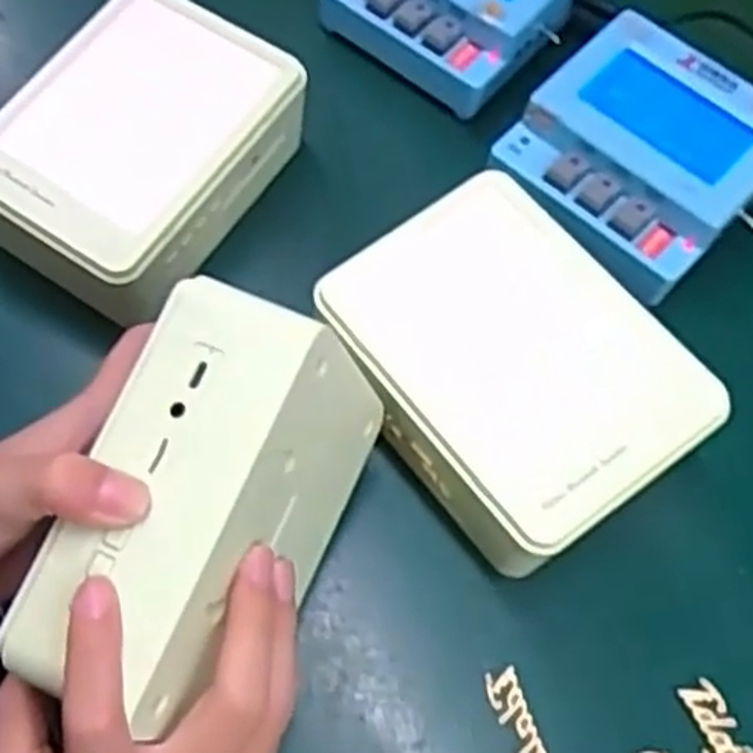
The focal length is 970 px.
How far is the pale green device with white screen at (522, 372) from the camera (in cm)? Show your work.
Edge pixels: (408, 219), (627, 502)
Physical size: about 14.7 cm
Apparent size = sqrt((627 - 408)^2 + (502 - 219)^2) = 358 px
Depth = focal length * physical size / apparent size = 970 * 14.7 / 358 = 39.8 cm
